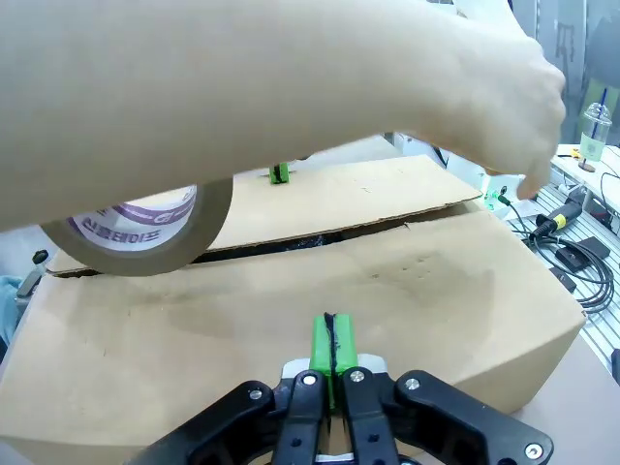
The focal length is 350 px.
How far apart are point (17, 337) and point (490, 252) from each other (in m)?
0.32

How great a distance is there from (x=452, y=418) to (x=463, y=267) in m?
0.14

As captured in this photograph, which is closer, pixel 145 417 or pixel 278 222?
pixel 145 417

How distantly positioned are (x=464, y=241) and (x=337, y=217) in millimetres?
91

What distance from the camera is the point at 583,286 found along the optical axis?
49.4 centimetres

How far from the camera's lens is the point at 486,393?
0.16 meters

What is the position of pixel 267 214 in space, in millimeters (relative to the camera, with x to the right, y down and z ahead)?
(-29, -16, 260)

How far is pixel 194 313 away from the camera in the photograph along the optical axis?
0.19m

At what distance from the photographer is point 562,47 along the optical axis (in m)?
2.12

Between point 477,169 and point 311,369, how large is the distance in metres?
0.67

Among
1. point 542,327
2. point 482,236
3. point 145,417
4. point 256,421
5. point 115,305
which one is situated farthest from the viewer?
point 482,236

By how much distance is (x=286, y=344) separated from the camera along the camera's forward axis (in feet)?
0.55

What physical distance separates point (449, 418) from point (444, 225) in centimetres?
18.3

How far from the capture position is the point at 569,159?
0.81m

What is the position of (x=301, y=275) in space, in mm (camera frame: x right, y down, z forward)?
(-3, 24, 208)

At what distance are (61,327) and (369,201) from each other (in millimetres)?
235

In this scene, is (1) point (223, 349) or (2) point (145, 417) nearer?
(2) point (145, 417)

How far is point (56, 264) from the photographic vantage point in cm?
22.1

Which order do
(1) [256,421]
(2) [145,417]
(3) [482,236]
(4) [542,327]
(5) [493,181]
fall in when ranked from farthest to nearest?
(5) [493,181]
(3) [482,236]
(4) [542,327]
(2) [145,417]
(1) [256,421]

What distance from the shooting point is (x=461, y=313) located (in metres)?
0.17

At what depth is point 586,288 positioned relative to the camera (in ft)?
1.60

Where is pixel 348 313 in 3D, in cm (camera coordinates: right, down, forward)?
(2.2, 4.1, 18.1)
